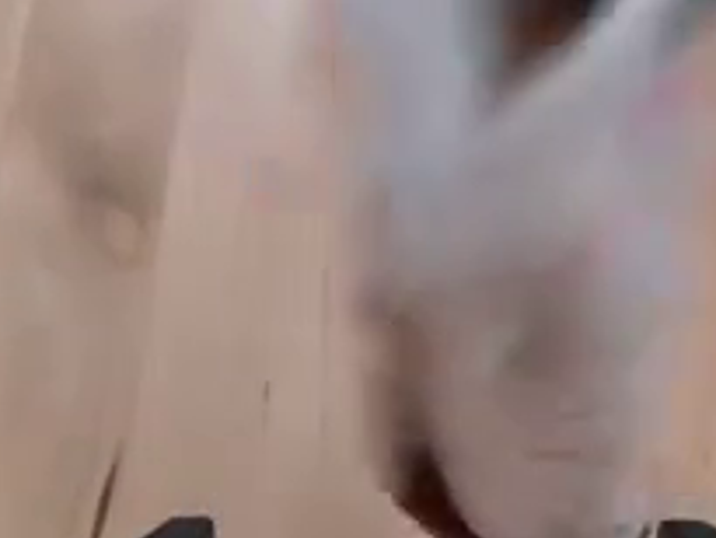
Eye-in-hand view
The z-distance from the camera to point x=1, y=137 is 12.5 inches.
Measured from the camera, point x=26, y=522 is 10.5 inches away.
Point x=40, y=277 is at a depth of 11.8 inches.
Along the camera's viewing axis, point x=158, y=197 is 12.7 inches out.
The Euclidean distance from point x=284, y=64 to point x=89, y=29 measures 2.4 inches.
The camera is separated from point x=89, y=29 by 13.5 inches.
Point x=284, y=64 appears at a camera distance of 14.2 inches.
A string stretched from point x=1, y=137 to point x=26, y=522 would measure 4.4 inches.
